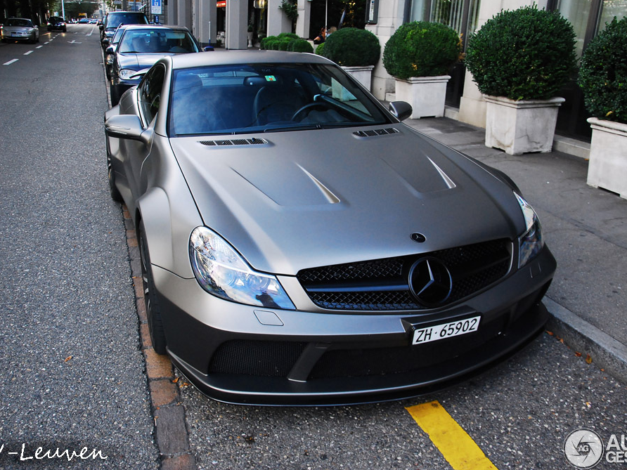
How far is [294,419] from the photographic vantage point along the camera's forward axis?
2840mm

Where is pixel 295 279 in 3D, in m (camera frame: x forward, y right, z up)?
(2.55, -0.08, -0.19)

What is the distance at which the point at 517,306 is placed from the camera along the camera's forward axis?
9.66ft

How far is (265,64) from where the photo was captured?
4461 mm

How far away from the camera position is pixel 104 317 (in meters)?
3.70

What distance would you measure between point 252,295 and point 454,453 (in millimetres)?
1119

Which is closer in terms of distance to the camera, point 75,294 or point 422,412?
point 422,412

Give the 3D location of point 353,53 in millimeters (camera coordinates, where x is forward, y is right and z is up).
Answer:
(12496, 836, 3755)

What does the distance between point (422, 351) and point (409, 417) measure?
416 mm

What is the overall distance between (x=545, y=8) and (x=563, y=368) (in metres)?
6.88

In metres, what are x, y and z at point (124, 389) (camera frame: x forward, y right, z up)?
(3.00, -0.94, -0.77)

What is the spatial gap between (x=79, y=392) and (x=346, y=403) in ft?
4.41

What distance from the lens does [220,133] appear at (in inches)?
151

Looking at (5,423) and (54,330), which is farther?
(54,330)

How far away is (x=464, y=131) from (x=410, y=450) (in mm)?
7403

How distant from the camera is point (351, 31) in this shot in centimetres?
1246

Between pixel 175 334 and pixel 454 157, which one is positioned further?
pixel 454 157

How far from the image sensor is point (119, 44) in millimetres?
12164

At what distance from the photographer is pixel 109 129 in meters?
4.14

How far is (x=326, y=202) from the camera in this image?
9.69 feet

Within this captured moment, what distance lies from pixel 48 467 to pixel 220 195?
1404mm
